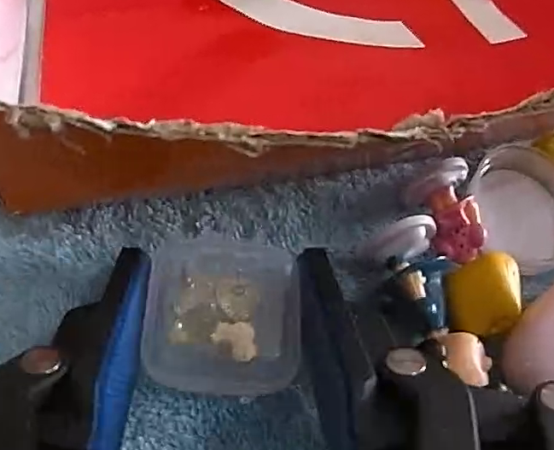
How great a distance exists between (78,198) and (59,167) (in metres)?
0.017

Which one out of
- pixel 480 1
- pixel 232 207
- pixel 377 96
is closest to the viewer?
pixel 232 207

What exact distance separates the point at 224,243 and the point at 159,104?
4.8 cm

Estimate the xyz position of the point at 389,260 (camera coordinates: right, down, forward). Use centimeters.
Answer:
(2.8, 0.9, 12.7)

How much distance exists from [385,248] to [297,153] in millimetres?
35

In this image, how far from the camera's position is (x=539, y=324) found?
114 millimetres

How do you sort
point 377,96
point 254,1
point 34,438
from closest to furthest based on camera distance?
point 34,438 < point 377,96 < point 254,1

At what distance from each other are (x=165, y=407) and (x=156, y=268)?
3.3 cm

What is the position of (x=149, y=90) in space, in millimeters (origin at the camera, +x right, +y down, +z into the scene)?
(-38, -40, 150)

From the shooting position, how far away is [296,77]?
6.36 inches

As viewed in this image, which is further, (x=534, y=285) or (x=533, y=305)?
(x=534, y=285)

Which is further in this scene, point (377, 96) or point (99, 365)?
point (377, 96)

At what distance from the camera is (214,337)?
116mm

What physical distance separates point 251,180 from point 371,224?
0.122ft

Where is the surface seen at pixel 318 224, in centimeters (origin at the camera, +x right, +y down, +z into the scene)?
(1.1, 0.0, 14.0)

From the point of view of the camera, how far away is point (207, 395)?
4.47 inches

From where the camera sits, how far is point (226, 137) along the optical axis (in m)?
0.097

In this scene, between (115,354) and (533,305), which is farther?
(533,305)

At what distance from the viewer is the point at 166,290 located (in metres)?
0.120

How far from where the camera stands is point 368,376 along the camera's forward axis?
0.269ft

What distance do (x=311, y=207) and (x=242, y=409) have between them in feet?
0.187

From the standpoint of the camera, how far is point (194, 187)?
0.126 m

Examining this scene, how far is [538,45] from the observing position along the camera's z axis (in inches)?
7.51
